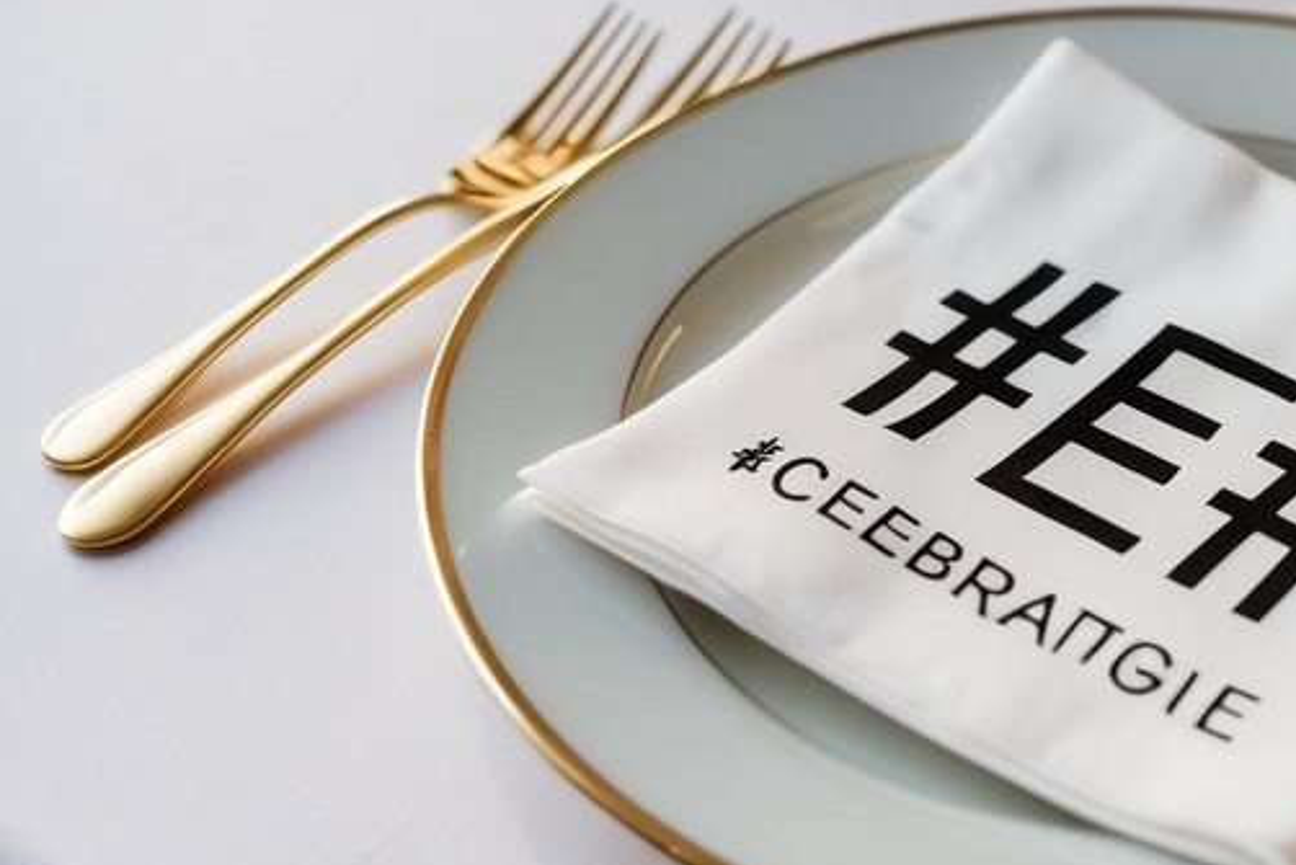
For the log: distance between the folded napkin at pixel (1163, 476) and the gold fork at pixel (262, 391)?
a: 36.7cm
b: 18.0cm
b: 18.0cm
